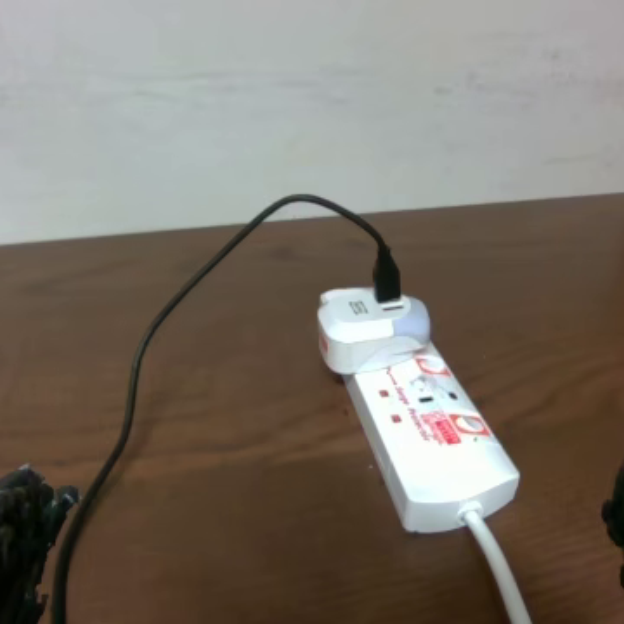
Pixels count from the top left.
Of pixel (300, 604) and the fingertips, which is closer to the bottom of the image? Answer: pixel (300, 604)
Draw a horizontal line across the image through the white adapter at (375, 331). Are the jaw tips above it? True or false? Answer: false
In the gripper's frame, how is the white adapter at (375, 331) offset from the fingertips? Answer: right by 0.036 m, then down by 0.084 m, then forward by 0.235 m
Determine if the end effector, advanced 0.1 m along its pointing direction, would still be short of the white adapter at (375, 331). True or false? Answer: true
